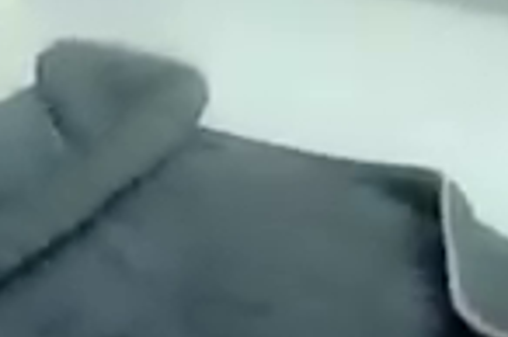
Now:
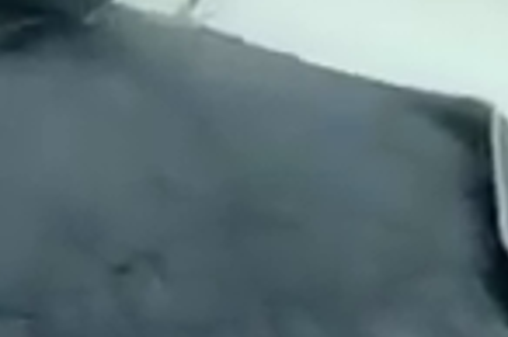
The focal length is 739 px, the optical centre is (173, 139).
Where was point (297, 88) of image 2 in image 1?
[256, 170]
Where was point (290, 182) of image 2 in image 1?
[250, 264]
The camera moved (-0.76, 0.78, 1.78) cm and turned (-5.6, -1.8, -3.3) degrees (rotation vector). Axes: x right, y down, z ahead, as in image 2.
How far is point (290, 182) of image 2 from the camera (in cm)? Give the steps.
Same point in image 1: (250, 264)
Lens distortion: small
Corrected for the turn = (250, 264) rotated by (5.6, 1.8, 3.3) degrees = (267, 196)
Shift in x = 267 − 290 = -23 px
Pixels from centre = 267 − 173 = 94 px
Depth = (focal length × move right − pixels from centre × move ahead) ÷ shift = (739 × (-0.76) − 94 × 1.78) ÷ (-23) = (-561.64 − 167.32) ÷ (-23) = -728.96 ÷ (-23) = 31.7 cm
